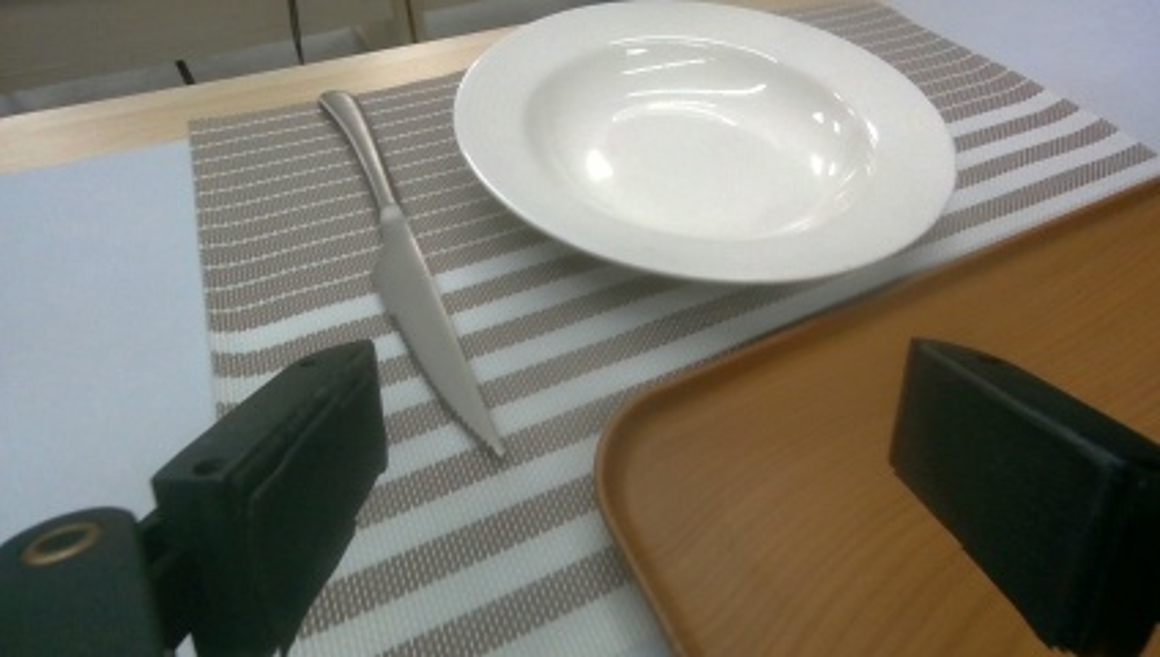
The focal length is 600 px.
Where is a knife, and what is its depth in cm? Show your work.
Position in the image: (411, 294)
Edges: (378, 290), (428, 268)
Span in the image = sqrt((428 - 378)^2 + (290 - 268)^2) = 55 px
Actual span ≈ 2.1 cm
Depth = focal length * actual span / span in the image = 600 * 2.1 / 55 = 22.9 cm
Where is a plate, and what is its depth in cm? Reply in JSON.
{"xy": [704, 130], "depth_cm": 29.3}
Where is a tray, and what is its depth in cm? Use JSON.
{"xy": [846, 546], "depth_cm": 17.0}
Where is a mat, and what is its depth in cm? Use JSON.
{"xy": [315, 206], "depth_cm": 25.8}
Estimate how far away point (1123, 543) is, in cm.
6.1
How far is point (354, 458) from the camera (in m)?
0.08
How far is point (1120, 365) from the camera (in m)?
0.21
